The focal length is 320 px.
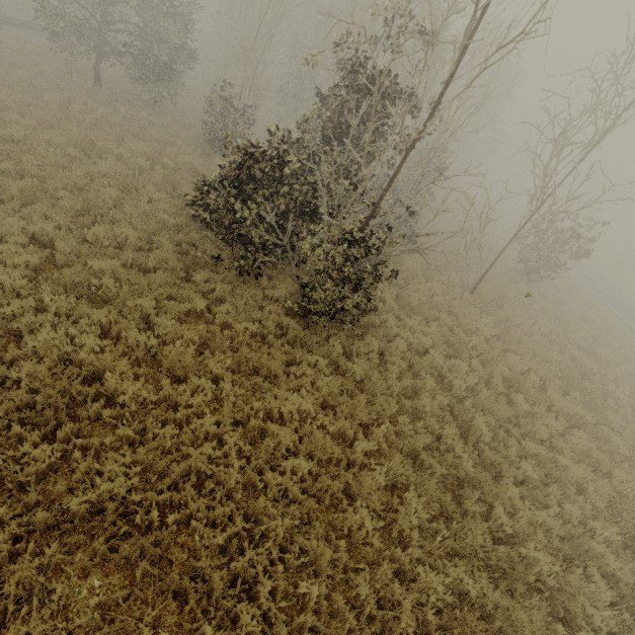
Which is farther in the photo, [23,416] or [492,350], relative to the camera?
[492,350]

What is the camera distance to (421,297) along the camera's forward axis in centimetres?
1217

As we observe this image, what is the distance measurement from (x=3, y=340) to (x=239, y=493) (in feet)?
15.2

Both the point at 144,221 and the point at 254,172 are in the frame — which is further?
the point at 144,221

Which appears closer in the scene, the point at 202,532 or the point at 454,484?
the point at 202,532

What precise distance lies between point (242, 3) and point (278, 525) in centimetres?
3026

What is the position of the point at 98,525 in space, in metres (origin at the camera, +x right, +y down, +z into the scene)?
(-2.75, 2.61, 4.07)

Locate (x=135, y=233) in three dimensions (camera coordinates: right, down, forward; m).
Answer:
(-4.75, -2.19, 8.45)

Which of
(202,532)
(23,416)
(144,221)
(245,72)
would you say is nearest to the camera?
(202,532)

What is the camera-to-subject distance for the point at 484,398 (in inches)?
348

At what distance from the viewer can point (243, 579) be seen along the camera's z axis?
4203 mm

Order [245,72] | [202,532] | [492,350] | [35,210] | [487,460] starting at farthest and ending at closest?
[245,72]
[492,350]
[35,210]
[487,460]
[202,532]

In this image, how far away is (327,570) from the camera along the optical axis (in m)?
4.32

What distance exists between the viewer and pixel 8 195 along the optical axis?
8043mm

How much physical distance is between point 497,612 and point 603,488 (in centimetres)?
512

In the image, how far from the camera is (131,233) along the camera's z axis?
27.8 ft

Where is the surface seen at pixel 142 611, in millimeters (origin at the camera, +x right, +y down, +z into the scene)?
(-1926, 3231, 3556)

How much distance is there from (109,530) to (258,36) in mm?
25670

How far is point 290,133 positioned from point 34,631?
9782mm

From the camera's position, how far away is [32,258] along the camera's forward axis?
669cm

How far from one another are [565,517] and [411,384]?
13.3 ft

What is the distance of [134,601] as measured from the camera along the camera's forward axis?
3698 mm

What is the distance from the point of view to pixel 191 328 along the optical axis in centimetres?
705
